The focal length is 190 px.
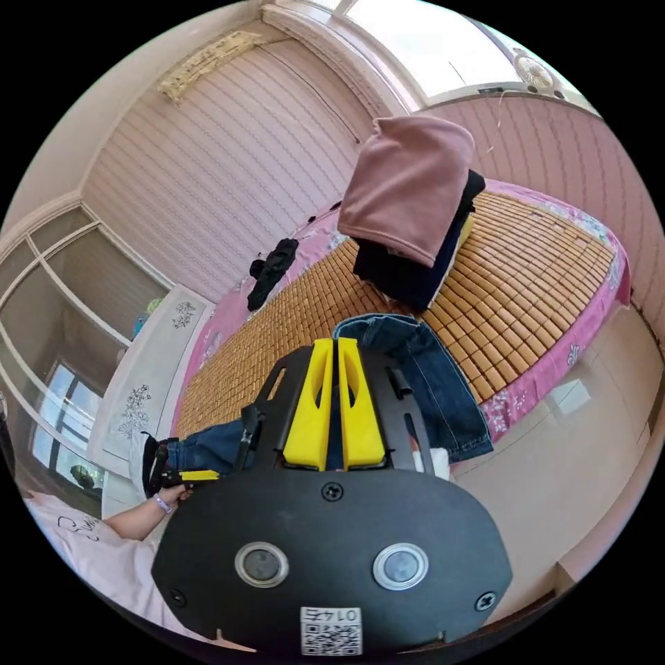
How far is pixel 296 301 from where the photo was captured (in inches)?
31.33

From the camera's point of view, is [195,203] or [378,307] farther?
[195,203]

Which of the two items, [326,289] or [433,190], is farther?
[326,289]

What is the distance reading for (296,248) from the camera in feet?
4.083

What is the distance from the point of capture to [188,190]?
1119 millimetres

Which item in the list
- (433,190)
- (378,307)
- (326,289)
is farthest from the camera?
(326,289)

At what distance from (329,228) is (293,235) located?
59.3 centimetres

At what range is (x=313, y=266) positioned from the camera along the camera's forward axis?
2.951 ft

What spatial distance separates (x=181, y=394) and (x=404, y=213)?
174.1 centimetres

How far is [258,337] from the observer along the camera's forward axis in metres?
0.846

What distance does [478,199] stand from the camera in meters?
0.465

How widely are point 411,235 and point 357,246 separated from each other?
497 millimetres

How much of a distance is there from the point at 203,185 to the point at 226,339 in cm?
143.3

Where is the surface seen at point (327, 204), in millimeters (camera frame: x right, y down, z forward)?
(-60, -1231, 1516)

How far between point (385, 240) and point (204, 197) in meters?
1.904

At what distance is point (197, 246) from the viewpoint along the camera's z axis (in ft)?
5.001

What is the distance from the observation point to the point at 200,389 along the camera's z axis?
1011mm

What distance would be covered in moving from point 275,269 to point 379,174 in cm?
92.2

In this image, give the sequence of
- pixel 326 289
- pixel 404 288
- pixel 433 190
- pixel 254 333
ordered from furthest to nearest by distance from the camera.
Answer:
pixel 254 333
pixel 326 289
pixel 404 288
pixel 433 190

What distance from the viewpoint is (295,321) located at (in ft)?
2.367

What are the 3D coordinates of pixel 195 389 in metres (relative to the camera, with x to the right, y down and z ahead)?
(-0.913, 0.327, 1.064)

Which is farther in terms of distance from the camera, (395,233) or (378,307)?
(378,307)

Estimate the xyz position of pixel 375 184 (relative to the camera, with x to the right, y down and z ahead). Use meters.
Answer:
(0.082, -0.314, 0.316)
